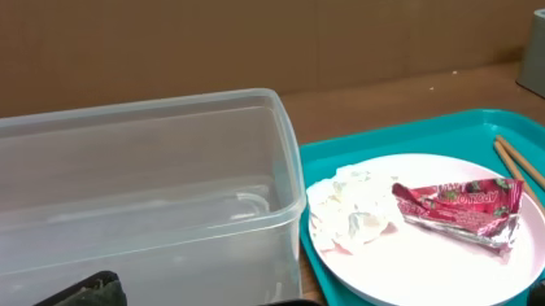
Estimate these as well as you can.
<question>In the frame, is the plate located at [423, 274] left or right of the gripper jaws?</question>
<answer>right</answer>
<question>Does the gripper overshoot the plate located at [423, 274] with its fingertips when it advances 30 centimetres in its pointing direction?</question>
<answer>Yep</answer>
